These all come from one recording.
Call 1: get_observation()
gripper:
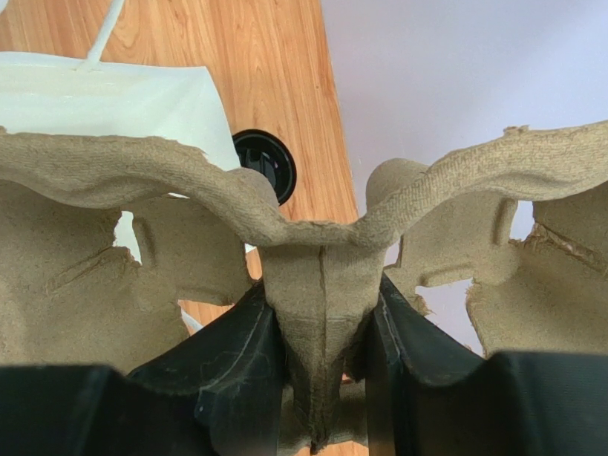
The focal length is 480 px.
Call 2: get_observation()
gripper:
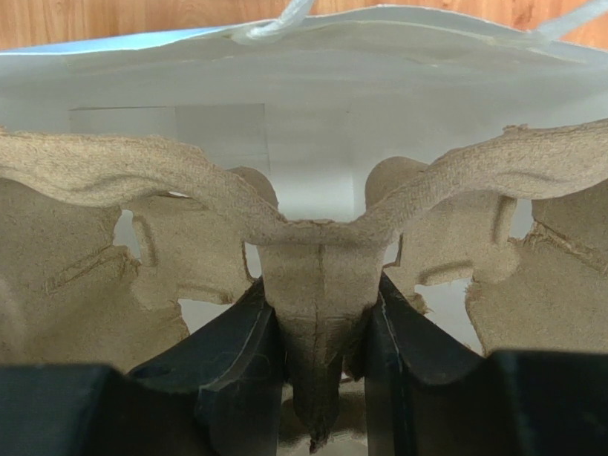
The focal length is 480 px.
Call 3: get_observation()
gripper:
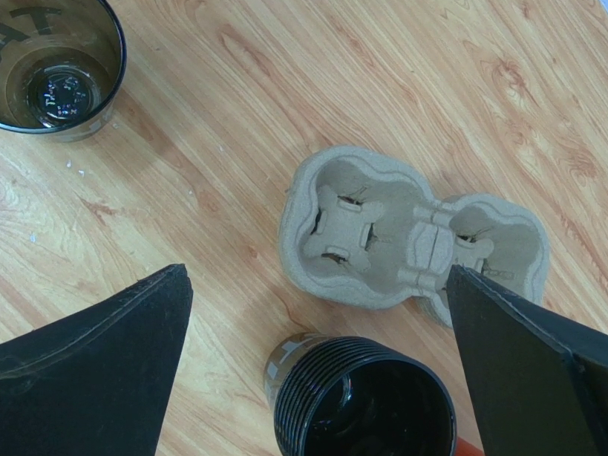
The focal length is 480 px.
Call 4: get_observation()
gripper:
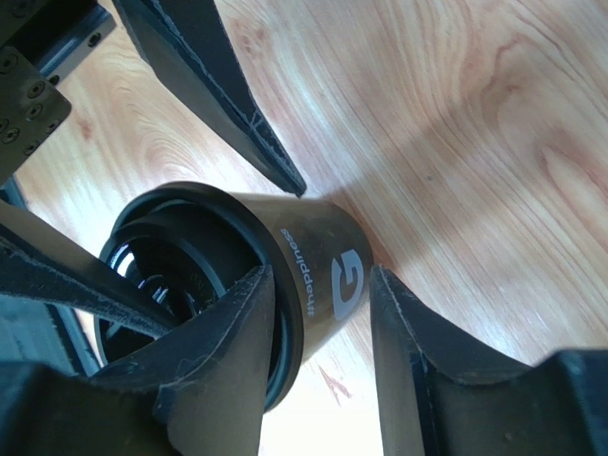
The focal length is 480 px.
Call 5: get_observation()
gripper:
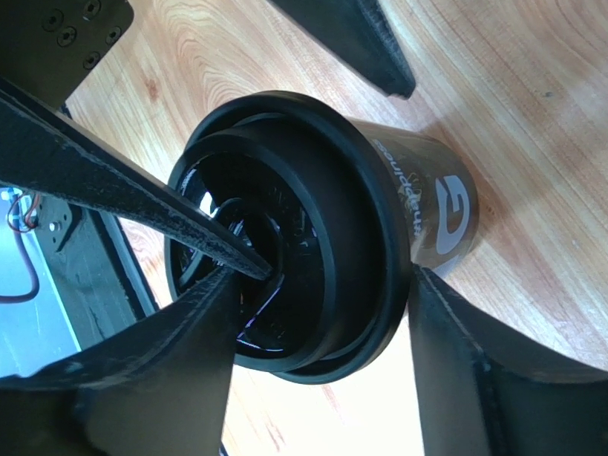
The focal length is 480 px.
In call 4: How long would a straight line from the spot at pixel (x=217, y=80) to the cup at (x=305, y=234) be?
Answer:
0.069 m.
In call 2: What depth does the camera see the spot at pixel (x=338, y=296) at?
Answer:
0.103 m.
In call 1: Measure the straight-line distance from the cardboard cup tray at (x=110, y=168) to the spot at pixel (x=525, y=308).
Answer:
0.134 m.
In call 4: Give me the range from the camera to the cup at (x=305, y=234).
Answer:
0.182 m.
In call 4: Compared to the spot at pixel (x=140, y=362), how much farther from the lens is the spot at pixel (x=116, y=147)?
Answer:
0.269 m.
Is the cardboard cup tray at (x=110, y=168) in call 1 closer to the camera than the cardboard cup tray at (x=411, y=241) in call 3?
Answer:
Yes.
